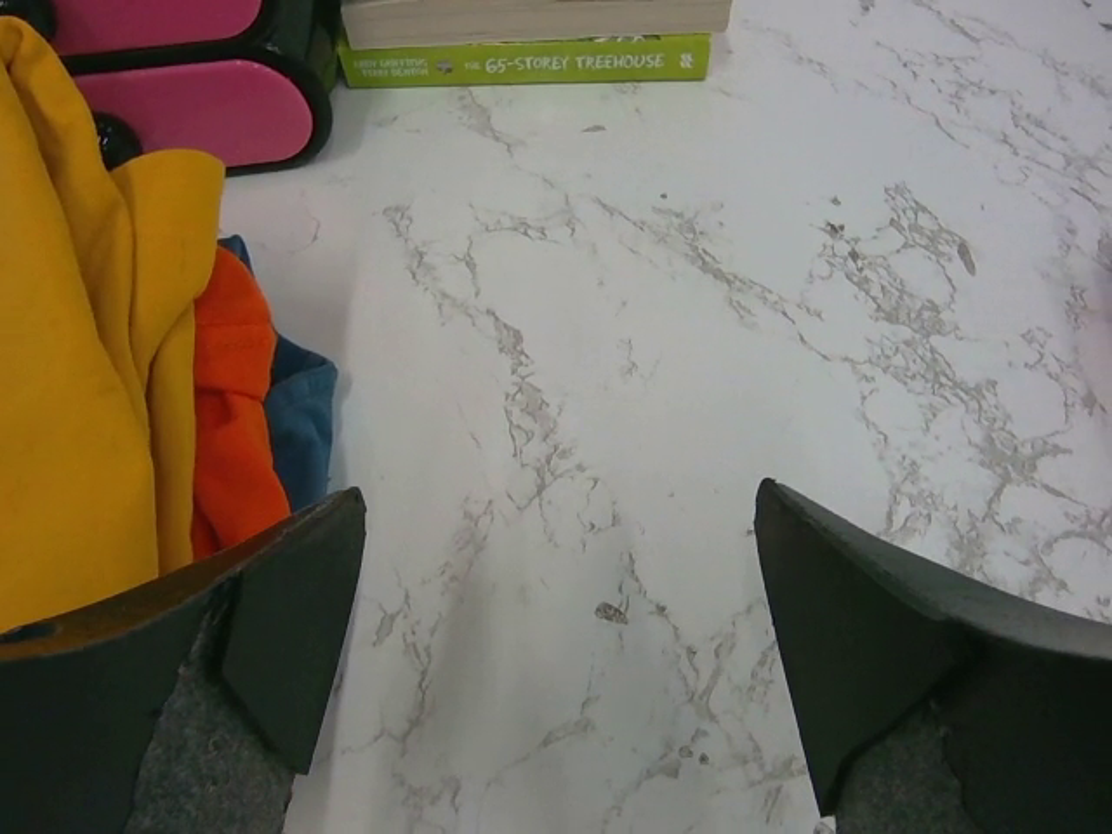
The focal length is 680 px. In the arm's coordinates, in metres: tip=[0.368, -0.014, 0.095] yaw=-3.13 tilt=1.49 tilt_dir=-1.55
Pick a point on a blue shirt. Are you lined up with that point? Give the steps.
Blue shirt: pixel (304, 417)
Going straight down, the gripper lands at: (572, 626)
Offset right in the picture ≈ -0.090 m
Offset up in the picture ≈ 0.063 m
Picture right, in the arm's axes = (cos(yaw), sin(yaw)) = (cos(-3.13), sin(-3.13)) = (-1.000, -0.012)
Picture up, in the arm's axes = (-sin(yaw), cos(yaw)) = (0.012, -1.000)
Move = offset right × picture right + offset up × picture up = -0.090 × (-1.000, -0.012) + 0.063 × (0.012, -1.000) = (0.091, -0.062) m
Goal = tip + move = (0.368, -0.014) + (0.091, -0.062) = (0.459, -0.076) m
Length of the move = √(0.091² + (-0.062)²) = 0.110 m
Lined up (within 0.02 m)? 0.110 ≥ 0.02, so no
